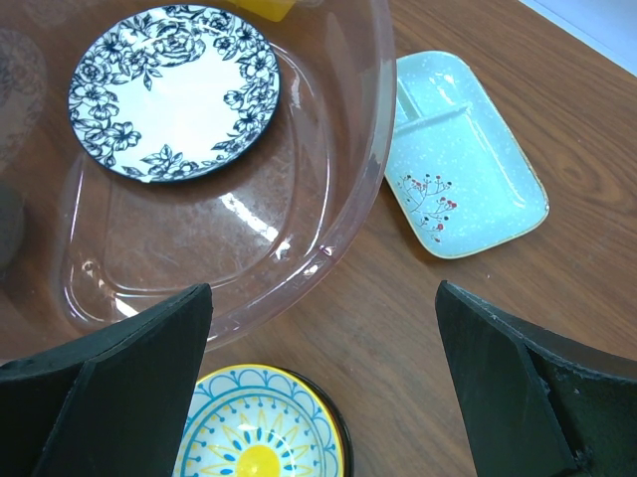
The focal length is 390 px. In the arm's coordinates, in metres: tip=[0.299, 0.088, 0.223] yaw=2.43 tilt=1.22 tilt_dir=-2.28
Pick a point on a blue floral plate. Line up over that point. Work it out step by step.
Blue floral plate: pixel (173, 91)
Where the gripper would land: (324, 343)
Offset right in the image ≈ -0.161 m
Offset up in the image ≈ 0.256 m
Image right, in the arm's axes = (cos(yaw), sin(yaw)) = (cos(2.43), sin(2.43)) = (-0.757, 0.653)
Image up, in the arm's axes = (-sin(yaw), cos(yaw)) = (-0.653, -0.757)
Move = offset right · image right + offset up · image up = -0.161 · (-0.757, 0.653) + 0.256 · (-0.653, -0.757) = (-0.045, -0.299) m
New position = tip + move = (0.299, 0.088) + (-0.045, -0.299) = (0.254, -0.211) m
Length of the move = √((-0.045)² + (-0.299)²) = 0.302 m
Lined up to begin with (within 0.02 m)? 0.302 ≥ 0.02, so no
